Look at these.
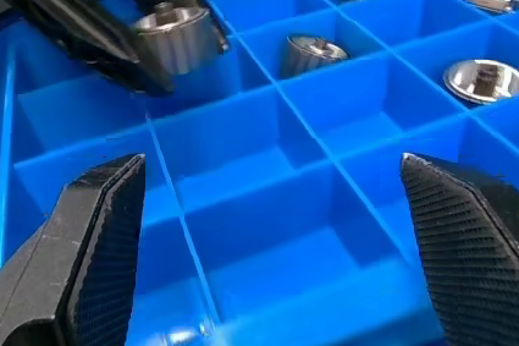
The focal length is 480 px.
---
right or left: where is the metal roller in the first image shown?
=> Left
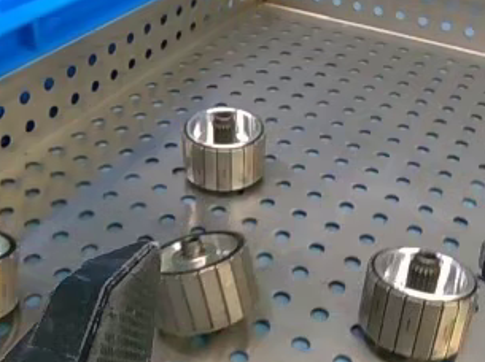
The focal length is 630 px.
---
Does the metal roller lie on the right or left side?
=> Right
